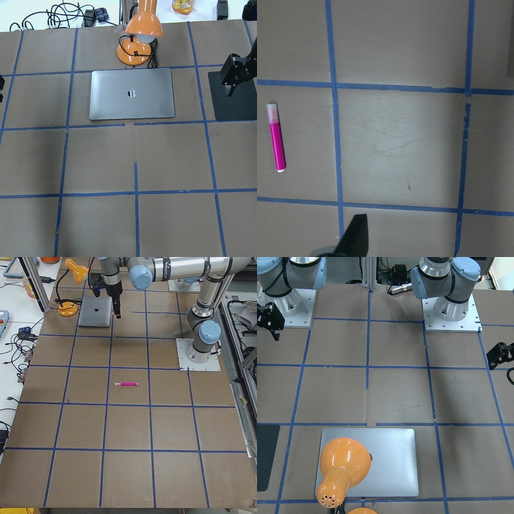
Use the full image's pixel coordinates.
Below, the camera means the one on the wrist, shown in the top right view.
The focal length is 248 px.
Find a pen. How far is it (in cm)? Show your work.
Location: (276, 138)
Opposite edges: (271, 102), (281, 172)
Span in pixels = √((281 − 271)² + (172 − 102)²) = 71 px
True span ≈ 13.1 cm
Depth = focal length × true span / span in pixels = 248 × 13.1 / 71 = 45.8 cm
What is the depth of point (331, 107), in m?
0.438
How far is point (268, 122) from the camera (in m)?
0.449
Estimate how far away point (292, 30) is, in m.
0.401
